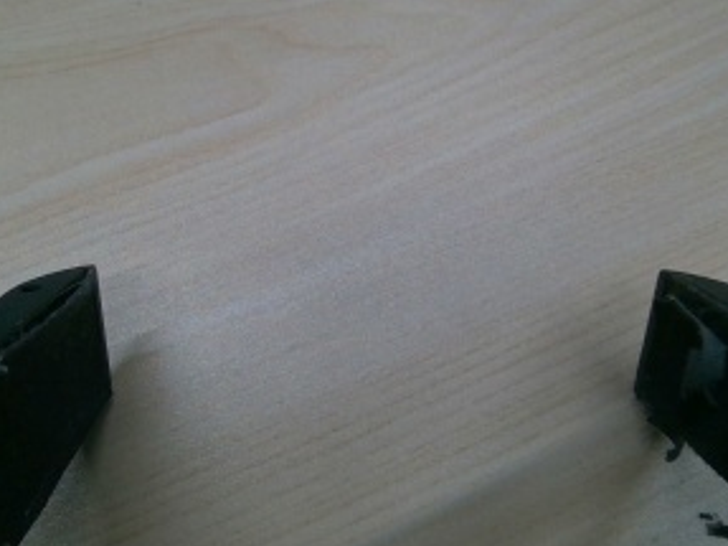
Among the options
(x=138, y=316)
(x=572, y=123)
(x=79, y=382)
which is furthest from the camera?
(x=572, y=123)

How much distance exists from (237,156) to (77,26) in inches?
2.32

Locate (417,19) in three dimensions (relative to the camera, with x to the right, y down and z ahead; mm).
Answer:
(13, -64, 138)

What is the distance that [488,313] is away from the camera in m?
0.106

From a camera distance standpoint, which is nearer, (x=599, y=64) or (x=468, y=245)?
(x=468, y=245)

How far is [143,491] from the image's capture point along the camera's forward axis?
90mm

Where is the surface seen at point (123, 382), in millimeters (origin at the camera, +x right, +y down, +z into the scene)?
(-44, 20, 97)

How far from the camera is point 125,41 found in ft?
0.427

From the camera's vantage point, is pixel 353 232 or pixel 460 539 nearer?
pixel 460 539

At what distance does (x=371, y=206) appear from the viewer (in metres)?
0.115

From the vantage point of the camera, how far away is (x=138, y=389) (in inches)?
3.80

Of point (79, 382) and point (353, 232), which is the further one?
point (353, 232)

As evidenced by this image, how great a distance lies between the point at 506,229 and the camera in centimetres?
11.4

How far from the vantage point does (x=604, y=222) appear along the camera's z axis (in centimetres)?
11.6

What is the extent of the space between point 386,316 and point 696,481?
0.191ft

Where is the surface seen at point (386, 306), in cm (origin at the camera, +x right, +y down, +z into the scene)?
(0.4, 0.6, 10.6)

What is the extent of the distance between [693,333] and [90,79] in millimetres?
131

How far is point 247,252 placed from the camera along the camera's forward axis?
0.356 ft

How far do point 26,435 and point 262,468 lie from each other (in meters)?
0.039

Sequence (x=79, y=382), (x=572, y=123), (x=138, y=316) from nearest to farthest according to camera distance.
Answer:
1. (x=79, y=382)
2. (x=138, y=316)
3. (x=572, y=123)

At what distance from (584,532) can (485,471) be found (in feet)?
0.058

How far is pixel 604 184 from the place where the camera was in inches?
4.72

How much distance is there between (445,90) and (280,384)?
7.7cm
